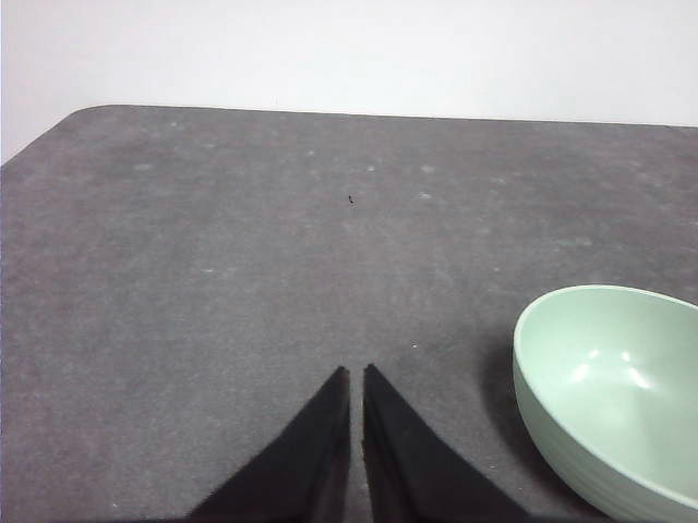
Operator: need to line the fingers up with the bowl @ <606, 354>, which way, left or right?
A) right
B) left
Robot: A
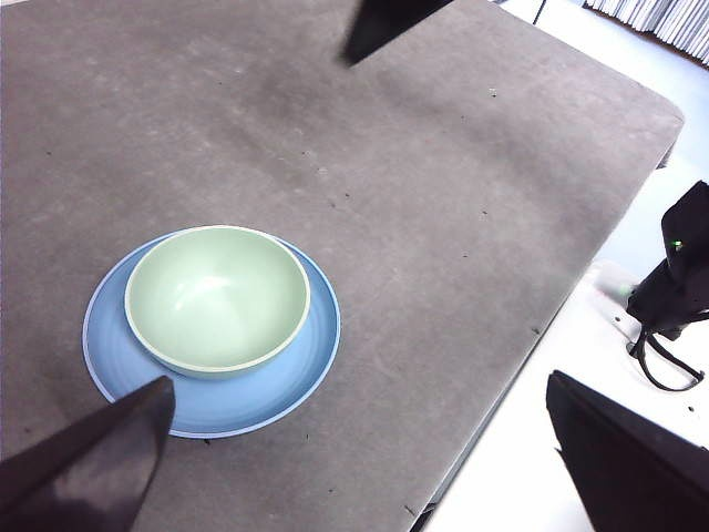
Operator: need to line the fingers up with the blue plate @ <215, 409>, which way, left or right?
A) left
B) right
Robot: A
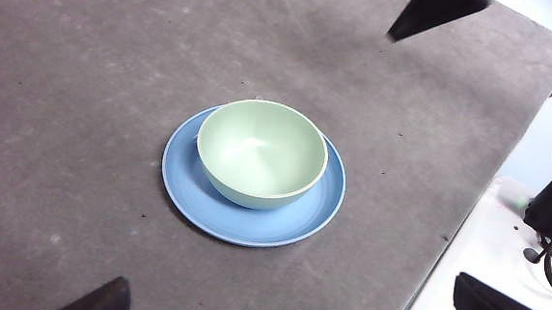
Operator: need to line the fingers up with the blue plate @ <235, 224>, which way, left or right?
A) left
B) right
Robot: A
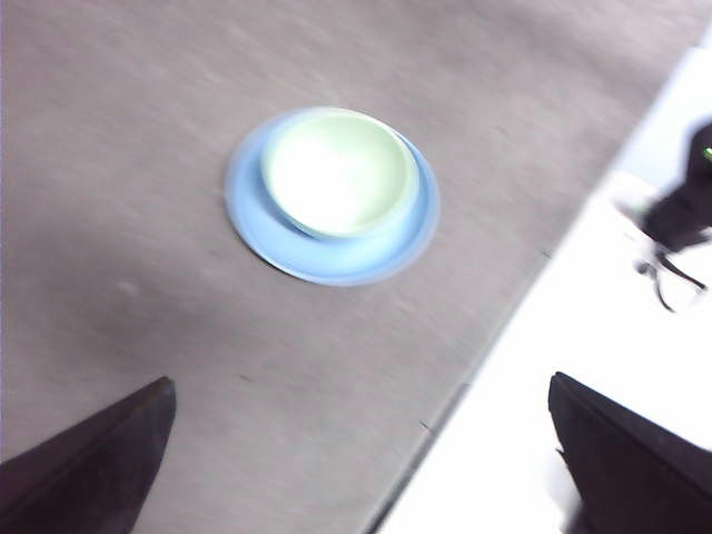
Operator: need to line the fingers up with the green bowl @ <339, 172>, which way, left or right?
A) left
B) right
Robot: A
